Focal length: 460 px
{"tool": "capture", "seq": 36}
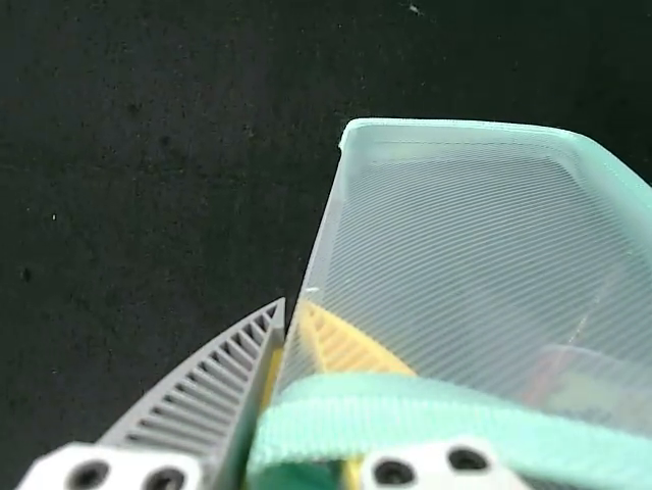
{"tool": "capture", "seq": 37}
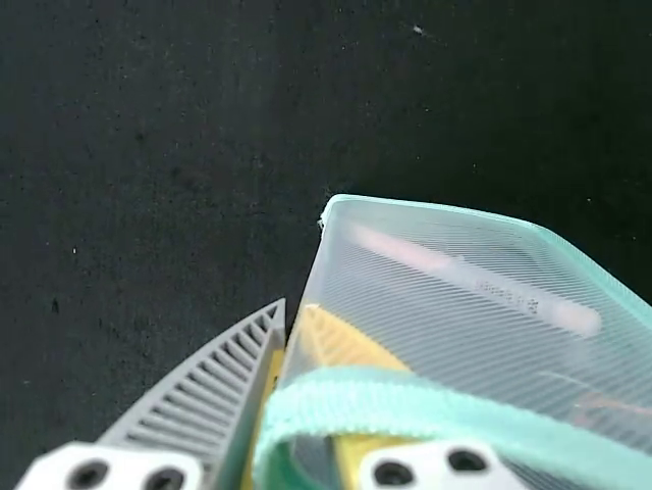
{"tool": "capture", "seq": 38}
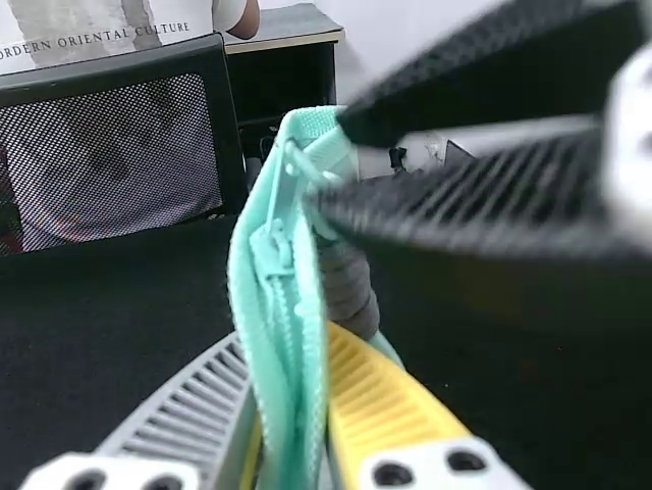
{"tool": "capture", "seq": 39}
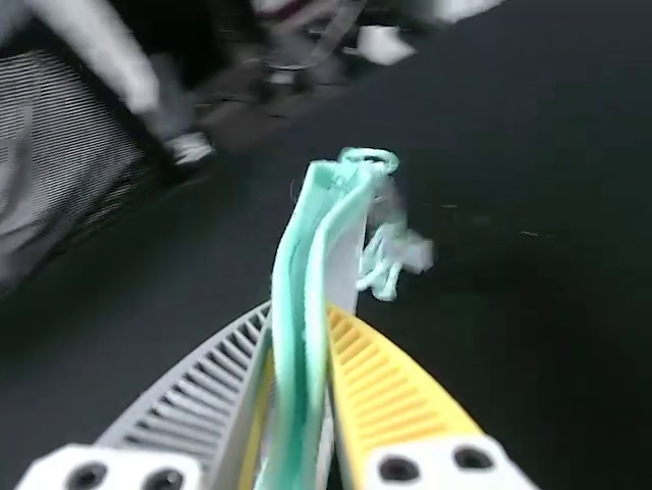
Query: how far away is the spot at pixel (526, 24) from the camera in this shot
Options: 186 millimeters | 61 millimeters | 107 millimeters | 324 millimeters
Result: 324 millimeters
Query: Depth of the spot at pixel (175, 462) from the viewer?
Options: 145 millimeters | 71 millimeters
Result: 71 millimeters
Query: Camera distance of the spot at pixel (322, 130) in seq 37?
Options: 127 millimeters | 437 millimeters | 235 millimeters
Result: 235 millimeters
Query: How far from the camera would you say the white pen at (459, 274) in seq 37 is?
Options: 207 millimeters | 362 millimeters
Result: 207 millimeters
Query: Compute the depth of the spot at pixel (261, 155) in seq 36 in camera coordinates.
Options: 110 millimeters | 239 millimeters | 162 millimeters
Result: 239 millimeters
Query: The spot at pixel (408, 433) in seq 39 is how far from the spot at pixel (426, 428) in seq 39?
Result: 4 millimeters
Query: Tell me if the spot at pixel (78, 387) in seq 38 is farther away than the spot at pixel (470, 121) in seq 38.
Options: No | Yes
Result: Yes
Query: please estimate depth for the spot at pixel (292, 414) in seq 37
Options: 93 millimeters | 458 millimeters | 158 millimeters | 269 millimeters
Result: 93 millimeters
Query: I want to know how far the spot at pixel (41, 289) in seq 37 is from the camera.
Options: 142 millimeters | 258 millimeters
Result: 258 millimeters
